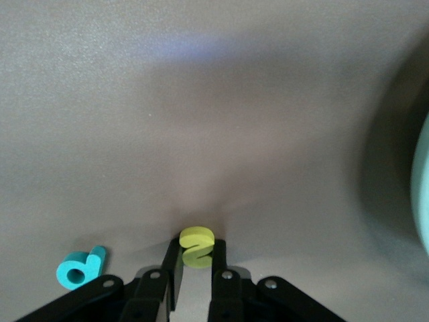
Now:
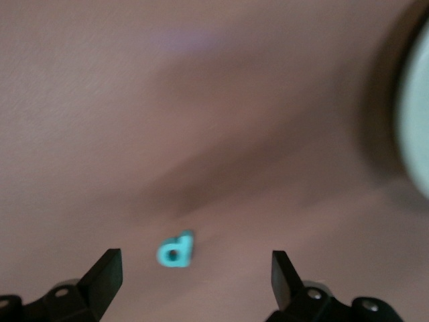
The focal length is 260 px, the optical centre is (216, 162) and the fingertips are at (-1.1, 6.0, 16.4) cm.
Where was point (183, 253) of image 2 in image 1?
[86, 277]
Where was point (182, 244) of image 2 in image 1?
[88, 265]
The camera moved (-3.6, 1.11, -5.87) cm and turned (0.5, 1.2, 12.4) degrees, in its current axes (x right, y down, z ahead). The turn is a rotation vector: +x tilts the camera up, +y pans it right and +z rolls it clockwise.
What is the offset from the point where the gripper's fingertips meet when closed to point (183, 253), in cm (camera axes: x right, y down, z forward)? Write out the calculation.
Same point in image 1: (86, 277)
Lens distortion: small
With the camera's turn undone = (86, 277) rotated by (-0.5, -1.2, -12.4) degrees = (107, 307)
Parallax in x = 107 - 183 = -76 px
Pixels from centre = 107 - 216 = -109 px
Depth = (focal length × move right - pixels from centre × move ahead) / parallax = (260 × (-3.6) - (-109) × (-5.87)) / (-76) = (-936 - 639.83) / (-76) = -1575.83 / (-76) = 20.7 cm
Right of the camera = (x - centre x) × depth / focal length = (183 - 216) × 20.7 / 260 = -2.6 cm
Down from the camera = (y - centre y) × depth / focal length = (253 - 162) × 20.7 / 260 = 7.2 cm
From the fingertips = (right, down, depth) - fingertips = (-2.6, 7.2, 20.7) - (-1.1, 6.0, 16.4) = (-1.5, 1.2, 4.3) cm
If I closed now, would that point be between the fingertips? no
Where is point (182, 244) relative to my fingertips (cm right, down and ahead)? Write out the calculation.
Same point in image 1: (88, 265)
Lens distortion: small
With the camera's turn undone = (88, 265) rotated by (-0.5, -1.2, -12.4) degrees = (107, 295)
Parallax in x = 107 - 182 = -75 px
Pixels from centre = 107 - 216 = -109 px
Depth = (focal length × move right - pixels from centre × move ahead) / parallax = (260 × (-3.6) - (-109) × (-5.87)) / (-75) = (-936 - 639.83) / (-75) = -1575.83 / (-75) = 21.0 cm
Right of the camera = (x - centre x) × depth / focal length = (182 - 216) × 21.0 / 260 = -2.7 cm
Down from the camera = (y - centre y) × depth / focal length = (244 - 162) × 21.0 / 260 = 6.6 cm
From the fingertips = (right, down, depth) - fingertips = (-2.7, 6.6, 21.0) - (-1.1, 6.0, 16.4) = (-1.6, 0.6, 4.6) cm
If I closed now, would that point be between the fingertips? no
